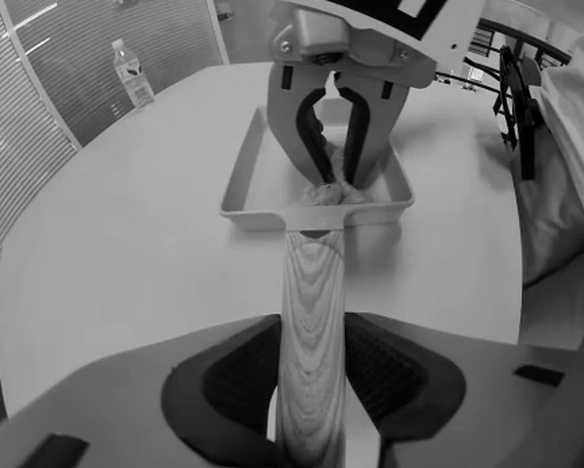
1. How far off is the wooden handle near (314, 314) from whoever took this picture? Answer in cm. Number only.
10.2
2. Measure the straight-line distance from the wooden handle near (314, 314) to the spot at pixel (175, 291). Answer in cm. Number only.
13.4
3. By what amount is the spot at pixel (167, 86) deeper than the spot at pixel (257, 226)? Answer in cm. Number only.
68.9
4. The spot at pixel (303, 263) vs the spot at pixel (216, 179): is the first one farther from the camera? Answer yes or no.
No
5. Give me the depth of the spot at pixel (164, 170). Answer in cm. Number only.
27.1
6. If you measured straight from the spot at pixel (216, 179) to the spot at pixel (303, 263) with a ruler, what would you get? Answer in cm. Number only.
18.1
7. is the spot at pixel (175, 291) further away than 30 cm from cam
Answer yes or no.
No
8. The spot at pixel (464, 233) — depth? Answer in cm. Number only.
15.3
